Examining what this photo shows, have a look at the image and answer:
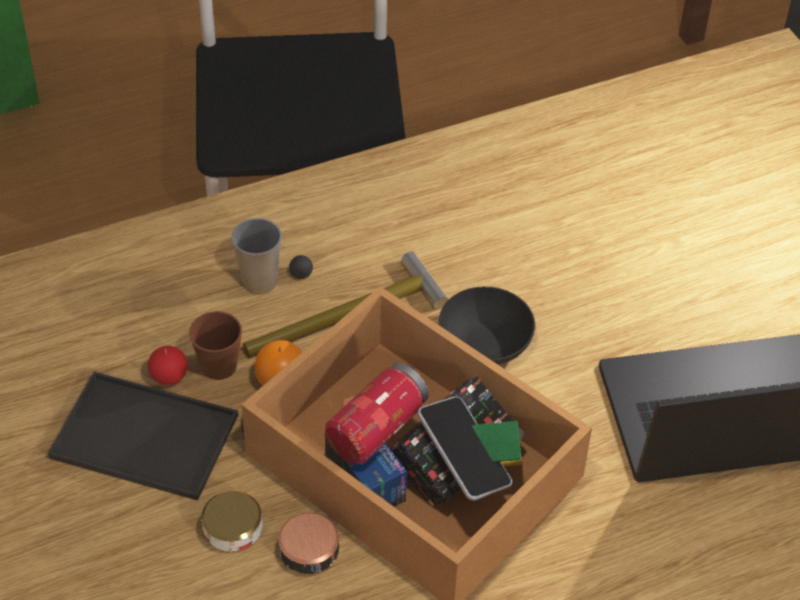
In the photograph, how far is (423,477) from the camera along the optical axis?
237.9cm

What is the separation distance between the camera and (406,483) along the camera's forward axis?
2443mm

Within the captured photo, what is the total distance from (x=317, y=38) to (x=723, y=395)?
67.51 inches

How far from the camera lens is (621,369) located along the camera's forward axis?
2.577m

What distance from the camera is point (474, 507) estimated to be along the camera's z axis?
2417 millimetres

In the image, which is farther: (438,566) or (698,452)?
(698,452)

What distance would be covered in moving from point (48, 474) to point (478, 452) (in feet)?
2.076

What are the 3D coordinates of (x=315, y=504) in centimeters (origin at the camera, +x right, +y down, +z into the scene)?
(-12.2, 29.5, 241.4)

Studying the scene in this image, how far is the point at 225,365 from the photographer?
2534mm

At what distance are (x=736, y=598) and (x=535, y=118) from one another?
99.6 cm

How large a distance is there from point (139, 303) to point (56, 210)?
4.624 ft

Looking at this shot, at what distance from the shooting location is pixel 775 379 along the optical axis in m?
2.569

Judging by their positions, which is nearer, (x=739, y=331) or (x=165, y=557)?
(x=165, y=557)

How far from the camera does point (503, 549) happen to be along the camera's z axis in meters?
2.342

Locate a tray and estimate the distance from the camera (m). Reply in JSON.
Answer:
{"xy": [144, 435], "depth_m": 2.490}

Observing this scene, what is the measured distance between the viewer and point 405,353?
2.577m

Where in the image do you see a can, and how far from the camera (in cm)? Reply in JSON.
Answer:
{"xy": [308, 543], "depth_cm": 233.5}

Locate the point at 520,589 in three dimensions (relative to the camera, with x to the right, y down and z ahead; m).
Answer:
(0.168, 0.404, 2.333)
